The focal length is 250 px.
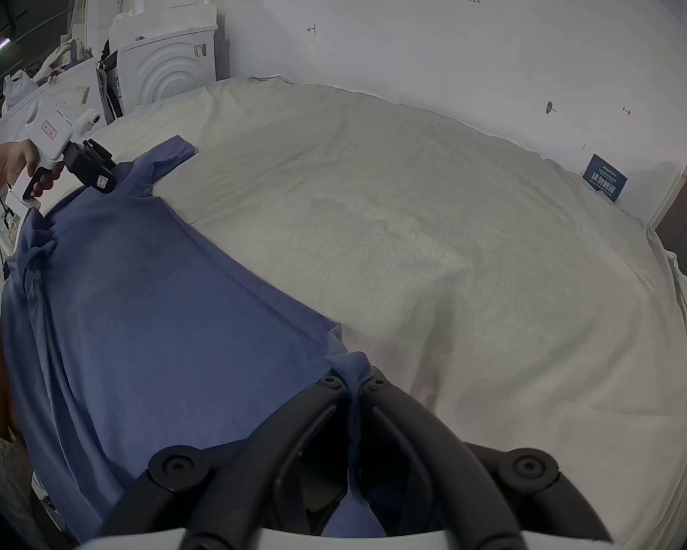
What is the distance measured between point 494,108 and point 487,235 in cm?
69.6

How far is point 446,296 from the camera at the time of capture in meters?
0.20

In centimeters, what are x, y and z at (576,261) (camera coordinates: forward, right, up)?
(23.3, 31.3, 1.2)

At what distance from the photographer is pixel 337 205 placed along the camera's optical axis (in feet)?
0.87

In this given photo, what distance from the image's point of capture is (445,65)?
22.88 inches

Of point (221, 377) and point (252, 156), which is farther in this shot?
point (252, 156)

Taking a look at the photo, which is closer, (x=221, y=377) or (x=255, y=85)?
(x=221, y=377)

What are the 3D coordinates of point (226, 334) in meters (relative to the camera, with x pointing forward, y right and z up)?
(0.170, -0.088, -0.045)

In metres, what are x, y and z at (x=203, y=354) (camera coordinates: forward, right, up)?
(0.159, -0.103, -0.059)

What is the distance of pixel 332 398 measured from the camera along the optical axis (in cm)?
7.9

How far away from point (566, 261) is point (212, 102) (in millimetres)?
915

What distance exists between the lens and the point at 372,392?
0.08 meters

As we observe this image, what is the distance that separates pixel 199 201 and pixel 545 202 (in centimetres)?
52.9

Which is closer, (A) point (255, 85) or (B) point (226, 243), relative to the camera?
(B) point (226, 243)

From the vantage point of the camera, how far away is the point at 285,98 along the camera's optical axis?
1.903 feet

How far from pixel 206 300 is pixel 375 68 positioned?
973 millimetres

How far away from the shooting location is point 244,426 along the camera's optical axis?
0.436ft

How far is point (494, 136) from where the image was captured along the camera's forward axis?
1.904 feet

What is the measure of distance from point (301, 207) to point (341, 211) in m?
0.04

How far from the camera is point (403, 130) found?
0.45 meters

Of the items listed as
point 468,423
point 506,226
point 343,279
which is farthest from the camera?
point 506,226

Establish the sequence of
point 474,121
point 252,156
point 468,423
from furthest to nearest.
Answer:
point 474,121, point 252,156, point 468,423

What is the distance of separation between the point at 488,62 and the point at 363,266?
2.788 ft
